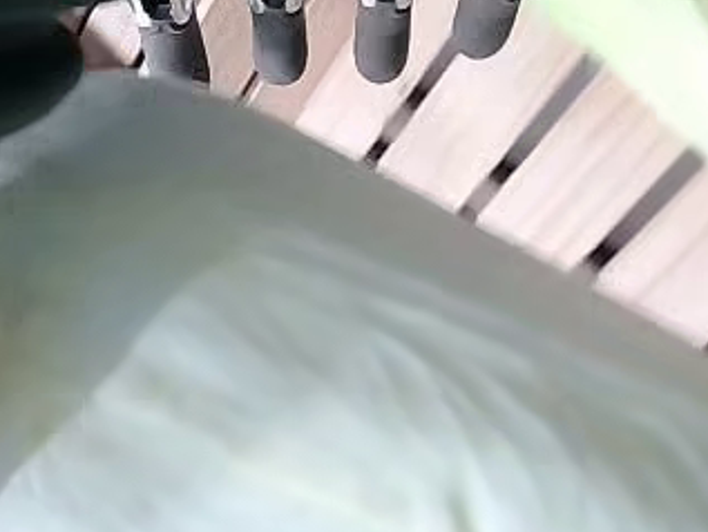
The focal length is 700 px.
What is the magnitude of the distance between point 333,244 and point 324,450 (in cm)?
3.1

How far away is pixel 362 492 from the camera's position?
10.0 cm

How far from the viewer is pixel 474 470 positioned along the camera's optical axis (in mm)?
104

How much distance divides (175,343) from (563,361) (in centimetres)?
6.1

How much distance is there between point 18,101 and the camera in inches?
2.37

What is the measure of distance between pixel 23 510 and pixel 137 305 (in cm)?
2.9

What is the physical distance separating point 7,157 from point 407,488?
7.5 centimetres

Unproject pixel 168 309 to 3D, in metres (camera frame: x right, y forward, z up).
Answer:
(-0.026, 0.098, -0.006)

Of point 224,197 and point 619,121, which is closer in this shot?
point 224,197

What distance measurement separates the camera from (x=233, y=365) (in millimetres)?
98

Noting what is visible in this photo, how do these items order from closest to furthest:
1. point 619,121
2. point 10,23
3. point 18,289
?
point 10,23
point 18,289
point 619,121

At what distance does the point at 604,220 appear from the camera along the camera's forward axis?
1.540 ft

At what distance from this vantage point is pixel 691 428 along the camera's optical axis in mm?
120

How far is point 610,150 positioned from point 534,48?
86 millimetres

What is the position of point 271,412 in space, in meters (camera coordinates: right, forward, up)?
(-0.011, 0.098, -0.020)

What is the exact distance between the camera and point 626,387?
0.118 metres

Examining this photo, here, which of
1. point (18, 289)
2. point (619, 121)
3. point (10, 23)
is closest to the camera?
point (10, 23)

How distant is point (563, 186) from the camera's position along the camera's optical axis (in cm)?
48.1

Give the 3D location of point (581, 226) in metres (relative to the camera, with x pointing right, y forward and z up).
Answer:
(0.152, 0.477, 0.026)

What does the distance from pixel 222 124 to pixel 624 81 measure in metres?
0.403

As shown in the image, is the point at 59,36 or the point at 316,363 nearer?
the point at 59,36

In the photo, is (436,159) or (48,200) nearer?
(48,200)

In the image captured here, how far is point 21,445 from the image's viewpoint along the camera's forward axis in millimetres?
91
